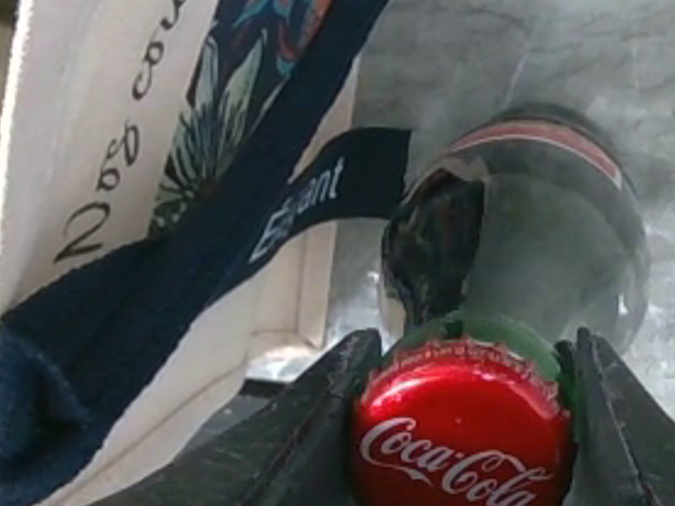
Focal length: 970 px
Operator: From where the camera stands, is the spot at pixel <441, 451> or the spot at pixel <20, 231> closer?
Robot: The spot at pixel <441, 451>.
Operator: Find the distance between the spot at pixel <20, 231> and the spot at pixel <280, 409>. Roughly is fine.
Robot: Approximately 3 in.
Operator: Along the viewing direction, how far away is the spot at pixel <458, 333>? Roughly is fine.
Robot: Approximately 5 in.
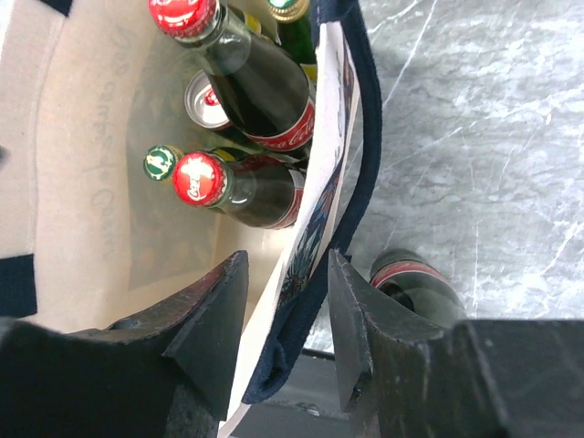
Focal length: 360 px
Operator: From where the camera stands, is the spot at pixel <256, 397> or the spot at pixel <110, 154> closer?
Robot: The spot at pixel <256, 397>.
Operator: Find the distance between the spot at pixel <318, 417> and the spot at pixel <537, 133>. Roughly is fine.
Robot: Approximately 15 in.
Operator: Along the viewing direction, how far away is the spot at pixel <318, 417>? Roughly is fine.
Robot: Approximately 16 in.
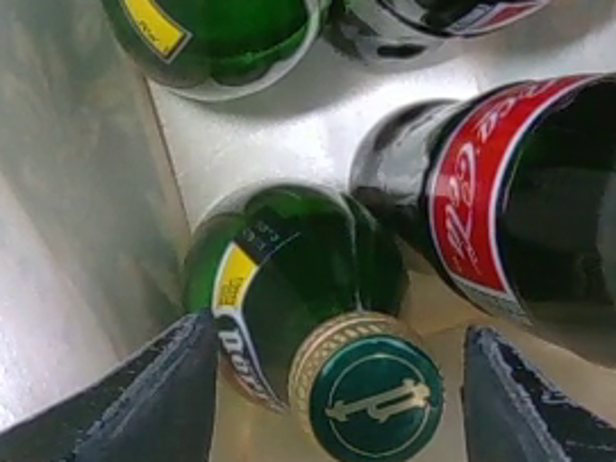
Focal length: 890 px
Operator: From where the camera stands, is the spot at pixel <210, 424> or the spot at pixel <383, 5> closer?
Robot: The spot at pixel <210, 424>.
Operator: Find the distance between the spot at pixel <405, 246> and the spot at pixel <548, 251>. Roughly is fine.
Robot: Approximately 3 in.
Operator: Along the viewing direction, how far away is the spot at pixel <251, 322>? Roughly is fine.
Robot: Approximately 8 in.
